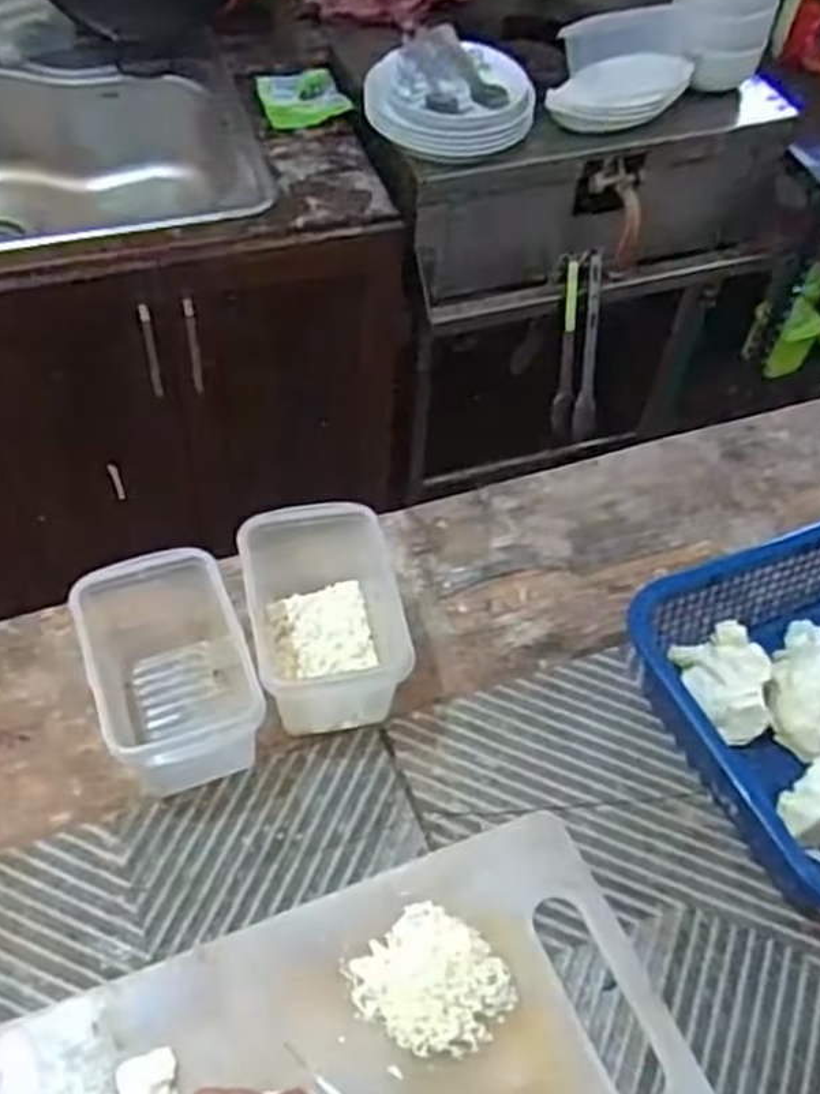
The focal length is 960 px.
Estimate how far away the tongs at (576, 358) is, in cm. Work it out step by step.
Edges: (580, 257), (571, 443)
Physical size ≈ 27.9 cm
Size in pixels = √((580 − 571)² + (443 − 257)²) = 186 px
Distance = focal length × physical size / size in pixels = 960 × 27.9 / 186 = 144.0 cm
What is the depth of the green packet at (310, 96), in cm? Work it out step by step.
Edges: (262, 111), (349, 98)
Physical size ≈ 12.5 cm
Size in pixels = √((349 − 262)² + (111 − 98)²) = 88 px
Distance = focal length × physical size / size in pixels = 960 × 12.5 / 88 = 136.4 cm
